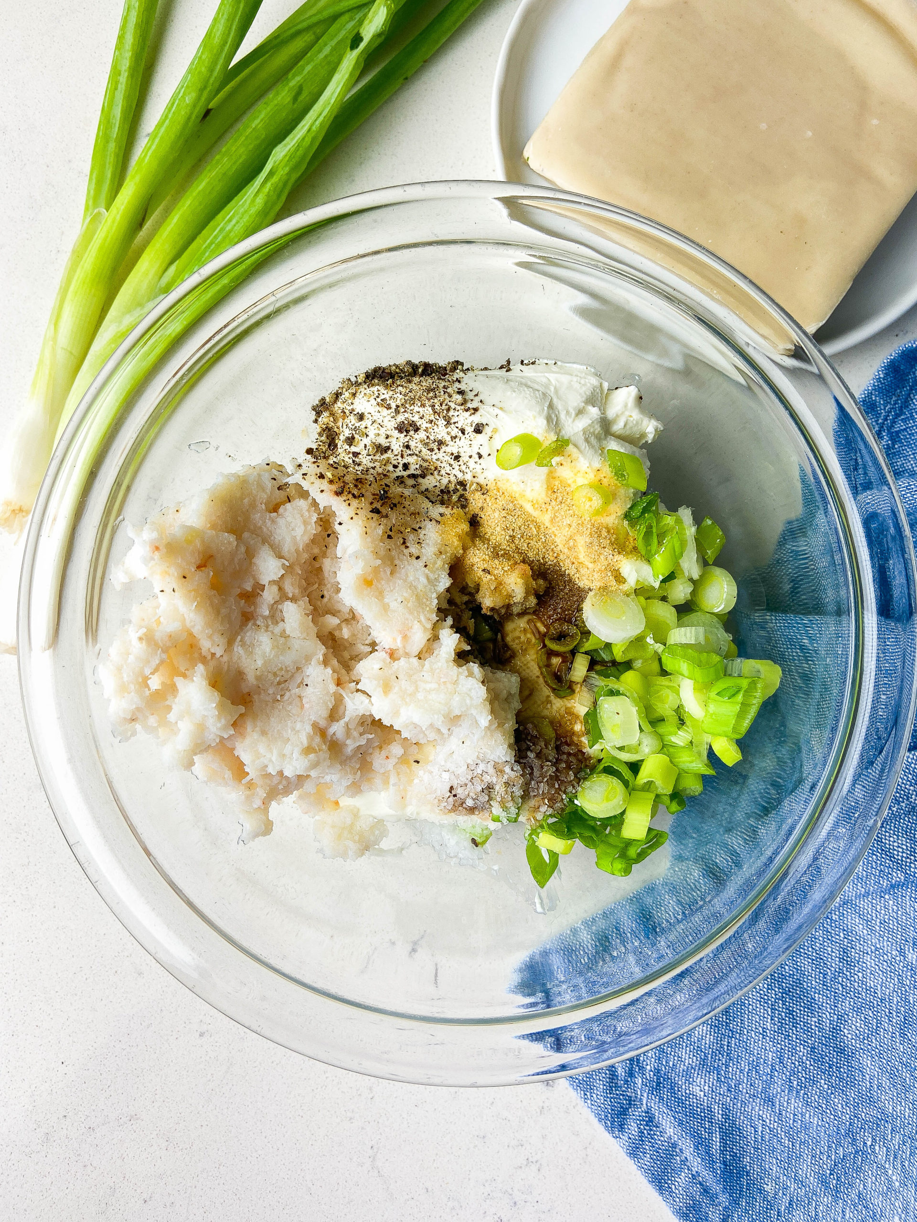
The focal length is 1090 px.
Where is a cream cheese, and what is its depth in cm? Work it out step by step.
Location: (561, 409)
Edges: (471, 393), (659, 429)
Size in pixels = √((659 − 471)² + (429 − 393)²) = 191 px
Actual size ≈ 5.0 cm
Depth = focal length × actual size / size in pixels = 1090 × 5.0 / 191 = 28.5 cm
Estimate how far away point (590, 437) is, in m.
0.283
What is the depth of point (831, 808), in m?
0.299
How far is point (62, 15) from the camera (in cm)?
34.2
